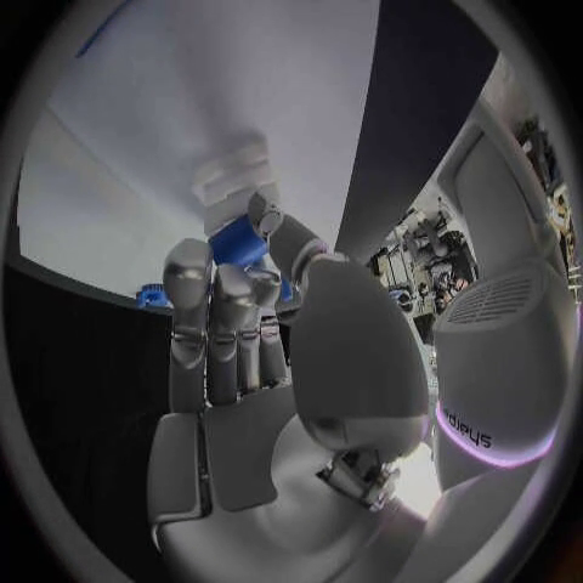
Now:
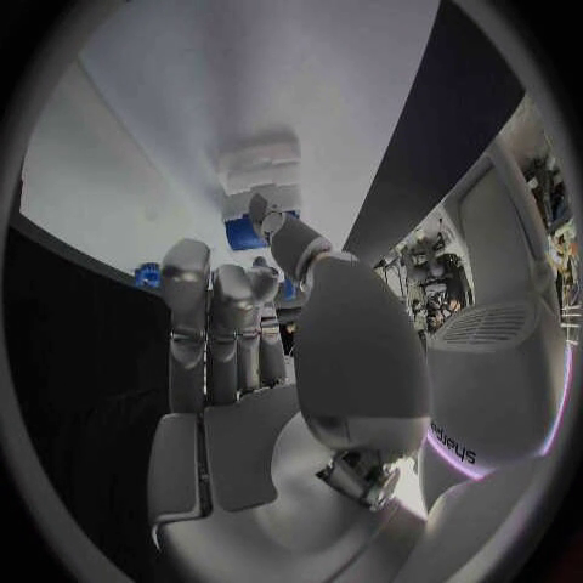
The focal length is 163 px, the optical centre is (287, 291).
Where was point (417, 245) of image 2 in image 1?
[418, 228]
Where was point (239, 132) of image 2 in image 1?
[207, 145]
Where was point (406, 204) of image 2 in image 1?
[394, 187]
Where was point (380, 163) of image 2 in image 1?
[359, 147]
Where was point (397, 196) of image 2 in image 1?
[384, 179]
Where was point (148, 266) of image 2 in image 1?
[150, 287]
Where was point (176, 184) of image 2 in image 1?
[158, 203]
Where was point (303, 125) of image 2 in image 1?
[268, 124]
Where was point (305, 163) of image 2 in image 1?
[278, 161]
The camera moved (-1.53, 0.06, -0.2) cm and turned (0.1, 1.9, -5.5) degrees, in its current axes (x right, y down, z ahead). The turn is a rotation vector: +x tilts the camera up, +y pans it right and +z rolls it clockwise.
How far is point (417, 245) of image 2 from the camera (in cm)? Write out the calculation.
Same point in image 1: (418, 228)
Lens distortion: too large to triangulate
Depth ≈ 170.8 cm
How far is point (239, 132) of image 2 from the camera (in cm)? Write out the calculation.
Same point in image 1: (207, 145)
Lens distortion: too large to triangulate
Depth ≈ 7.7 cm
